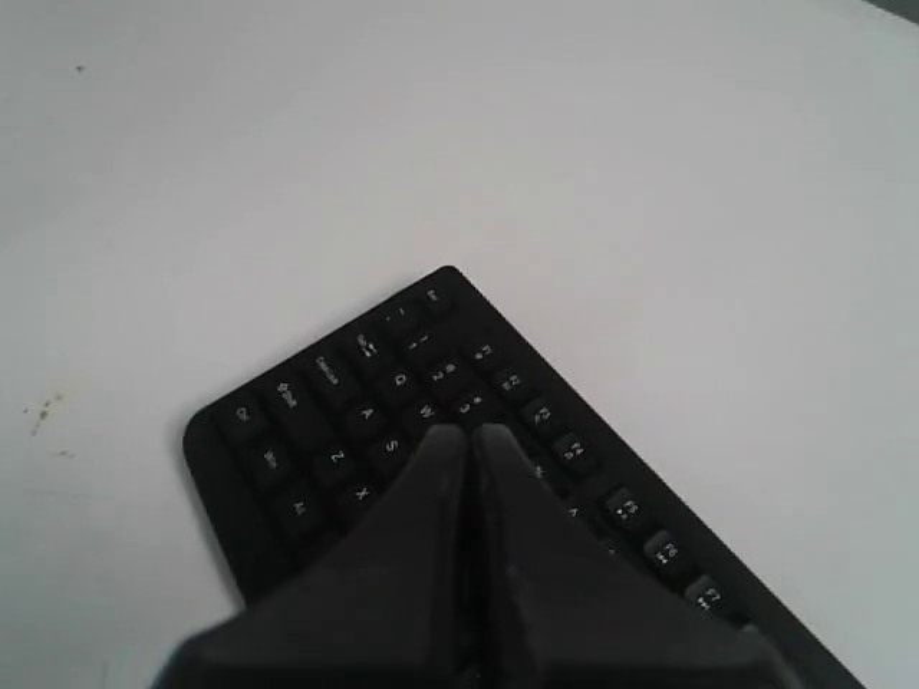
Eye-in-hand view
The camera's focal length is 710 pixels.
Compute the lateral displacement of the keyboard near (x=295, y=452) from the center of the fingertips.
0.064 meters left.
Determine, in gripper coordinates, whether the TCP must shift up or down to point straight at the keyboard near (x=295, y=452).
Down.
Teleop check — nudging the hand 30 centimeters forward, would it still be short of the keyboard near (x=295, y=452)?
No.
